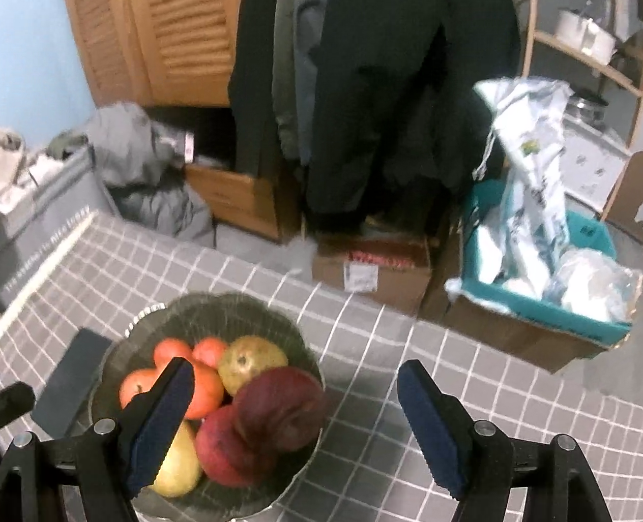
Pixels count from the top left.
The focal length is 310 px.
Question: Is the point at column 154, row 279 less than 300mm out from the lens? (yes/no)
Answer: no

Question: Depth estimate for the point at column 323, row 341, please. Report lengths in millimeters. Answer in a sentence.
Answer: From the viewpoint of this photo, the point at column 323, row 341 is 324mm away.

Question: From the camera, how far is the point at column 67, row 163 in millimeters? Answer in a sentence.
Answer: The point at column 67, row 163 is at a depth of 397mm.

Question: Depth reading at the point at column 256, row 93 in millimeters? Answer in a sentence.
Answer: The depth of the point at column 256, row 93 is 495mm.

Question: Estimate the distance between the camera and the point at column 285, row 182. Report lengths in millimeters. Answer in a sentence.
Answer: The distance from the camera to the point at column 285, row 182 is 786mm.

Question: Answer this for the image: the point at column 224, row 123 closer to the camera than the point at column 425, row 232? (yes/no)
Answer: no

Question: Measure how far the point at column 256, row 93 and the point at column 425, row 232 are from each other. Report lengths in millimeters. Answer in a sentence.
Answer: From the point at column 256, row 93 to the point at column 425, row 232 it is 530mm.

